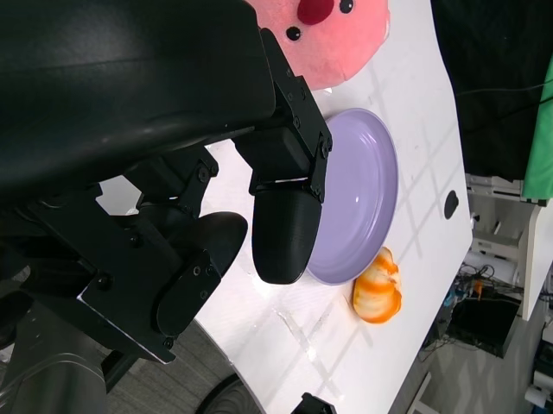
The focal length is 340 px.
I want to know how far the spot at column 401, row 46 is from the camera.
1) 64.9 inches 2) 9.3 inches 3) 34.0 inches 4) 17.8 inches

4)

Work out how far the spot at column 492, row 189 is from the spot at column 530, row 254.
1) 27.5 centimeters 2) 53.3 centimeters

1)

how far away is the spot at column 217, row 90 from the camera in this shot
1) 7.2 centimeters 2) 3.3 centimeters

1)

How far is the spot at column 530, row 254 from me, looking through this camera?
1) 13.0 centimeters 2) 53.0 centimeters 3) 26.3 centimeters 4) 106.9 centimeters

4)

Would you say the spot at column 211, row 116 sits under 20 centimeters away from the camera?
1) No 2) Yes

2)

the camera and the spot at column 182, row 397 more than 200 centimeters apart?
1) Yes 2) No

2)

